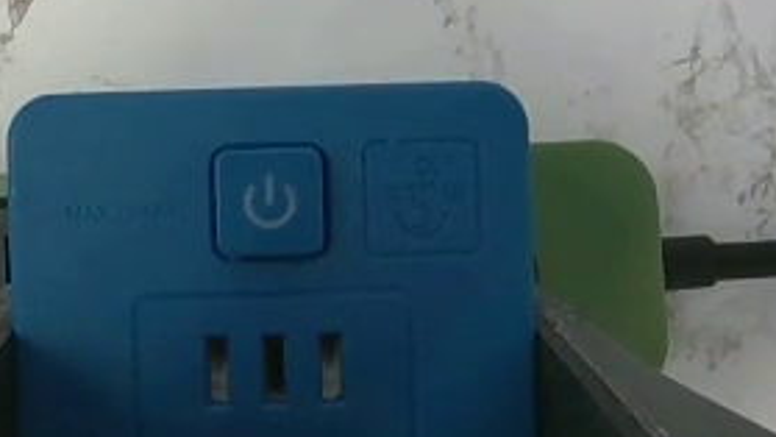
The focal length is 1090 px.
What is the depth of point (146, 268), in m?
0.122
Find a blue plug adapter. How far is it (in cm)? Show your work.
Location: (273, 288)
Endpoints: (19, 356), (533, 340)
Apparent size = √((533 − 19)² + (356 − 340)²) = 514 px
Physical size ≈ 5.8 cm
Depth = focal length × physical size / apparent size = 1090 × 5.8 / 514 = 12.3 cm
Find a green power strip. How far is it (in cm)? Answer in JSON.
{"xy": [593, 190], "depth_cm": 18.7}
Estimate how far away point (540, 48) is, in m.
0.219
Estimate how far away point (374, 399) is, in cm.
12.1
